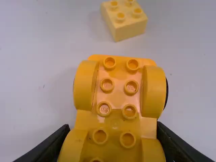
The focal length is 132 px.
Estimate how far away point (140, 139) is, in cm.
7.6
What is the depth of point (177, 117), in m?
0.103
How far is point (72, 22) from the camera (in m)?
0.142
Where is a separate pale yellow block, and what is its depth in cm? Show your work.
Pixel: (124, 21)
Edges: (106, 23), (143, 11)
Size in the image = sqrt((143 - 106)**2 + (23 - 11)**2) = 39 px
Physical size ~ 3.7 cm
Distance = focal length * physical size / size in the image = 132 * 3.7 / 39 = 12.5 cm
